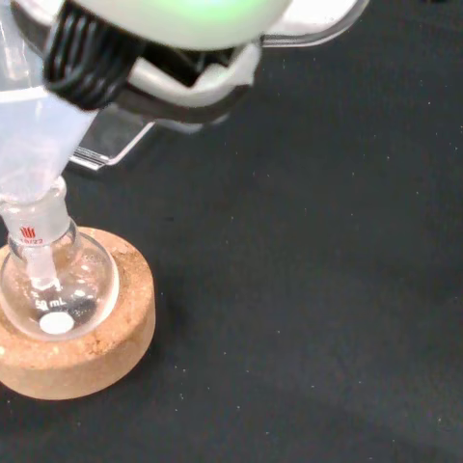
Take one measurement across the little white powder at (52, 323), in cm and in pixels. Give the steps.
Physical size ≈ 1.3 cm
Edge pixels: (40, 323), (73, 323)
Size in pixels = 73 − 40 = 33 px
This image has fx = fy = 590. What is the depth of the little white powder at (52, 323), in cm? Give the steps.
Depth = focal length × physical size ÷ size in pixels = 590 × 1.3 ÷ 33 = 23.2 cm
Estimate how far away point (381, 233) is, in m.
0.355
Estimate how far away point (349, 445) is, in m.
0.265
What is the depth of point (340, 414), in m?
0.273
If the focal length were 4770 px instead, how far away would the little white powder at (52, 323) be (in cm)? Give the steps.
Depth = focal length × physical size ÷ size in pixels = 4770 × 1.3 ÷ 33 = 187.9 cm
